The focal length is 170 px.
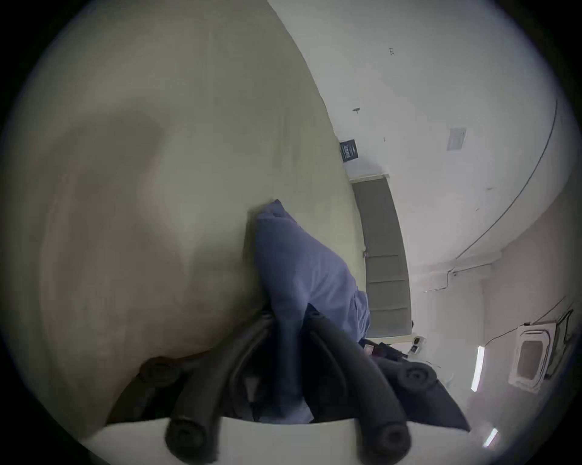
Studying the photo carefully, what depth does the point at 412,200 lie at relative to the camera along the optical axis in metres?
1.481

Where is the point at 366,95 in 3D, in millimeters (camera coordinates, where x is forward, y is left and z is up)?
(703, -421, 777)

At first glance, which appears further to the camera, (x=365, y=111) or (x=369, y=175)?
(x=369, y=175)

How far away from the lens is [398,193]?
143.4cm

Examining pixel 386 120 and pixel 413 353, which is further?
pixel 386 120

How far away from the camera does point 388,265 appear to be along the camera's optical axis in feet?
2.988

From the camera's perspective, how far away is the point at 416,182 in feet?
4.107

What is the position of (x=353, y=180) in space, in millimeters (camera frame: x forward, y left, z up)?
(1283, -498, 427)

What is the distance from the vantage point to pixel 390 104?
2.339 ft

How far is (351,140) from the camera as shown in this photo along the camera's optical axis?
1010mm

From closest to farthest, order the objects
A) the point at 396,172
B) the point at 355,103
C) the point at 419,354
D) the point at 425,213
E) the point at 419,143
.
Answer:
the point at 419,354 < the point at 355,103 < the point at 419,143 < the point at 396,172 < the point at 425,213

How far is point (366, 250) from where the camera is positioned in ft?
3.265

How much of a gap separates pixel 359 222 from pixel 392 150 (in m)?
0.638

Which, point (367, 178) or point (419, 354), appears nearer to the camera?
point (419, 354)

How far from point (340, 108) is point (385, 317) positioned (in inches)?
48.33

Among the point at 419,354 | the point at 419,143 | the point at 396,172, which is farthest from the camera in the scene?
the point at 396,172

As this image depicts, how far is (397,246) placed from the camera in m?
0.938

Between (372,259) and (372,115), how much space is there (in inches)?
35.05

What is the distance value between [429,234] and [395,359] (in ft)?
8.767

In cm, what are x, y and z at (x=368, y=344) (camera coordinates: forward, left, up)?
(25.7, -14.5, -20.9)

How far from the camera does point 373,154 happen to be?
1.087 metres

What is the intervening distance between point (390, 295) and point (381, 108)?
1.107 m

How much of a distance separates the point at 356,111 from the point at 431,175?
3.108 feet
